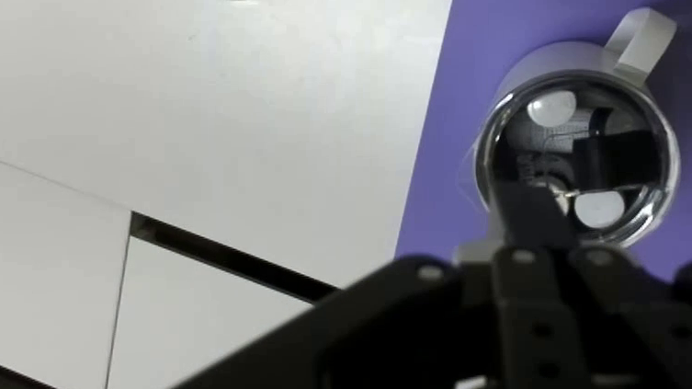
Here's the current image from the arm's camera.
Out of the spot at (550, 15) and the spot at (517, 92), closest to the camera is the spot at (517, 92).
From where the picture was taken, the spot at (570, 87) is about 0.276 meters away.
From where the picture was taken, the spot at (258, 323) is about 0.482 meters away.
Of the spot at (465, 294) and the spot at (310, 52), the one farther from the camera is the spot at (310, 52).
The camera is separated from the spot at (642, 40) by 0.268 meters.
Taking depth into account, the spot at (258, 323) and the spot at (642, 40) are 0.320 meters apart.
